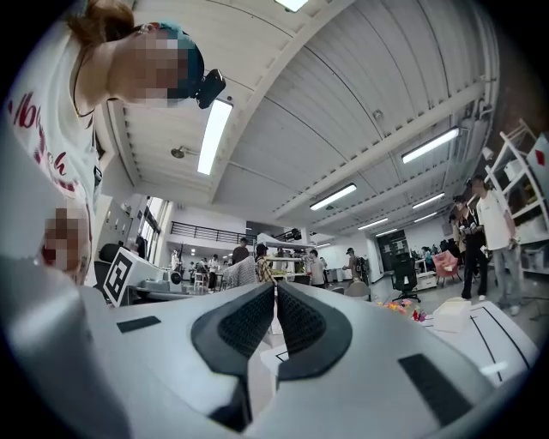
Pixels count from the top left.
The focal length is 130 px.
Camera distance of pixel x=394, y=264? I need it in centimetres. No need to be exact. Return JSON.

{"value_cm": 433}

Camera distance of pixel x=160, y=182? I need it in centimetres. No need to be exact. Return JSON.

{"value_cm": 246}

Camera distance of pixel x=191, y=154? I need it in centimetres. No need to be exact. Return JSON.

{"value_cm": 194}

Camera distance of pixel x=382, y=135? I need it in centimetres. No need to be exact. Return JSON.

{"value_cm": 159}

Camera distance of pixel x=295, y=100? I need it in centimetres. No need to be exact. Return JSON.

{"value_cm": 128}

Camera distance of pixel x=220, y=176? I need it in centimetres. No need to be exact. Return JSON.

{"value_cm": 224}

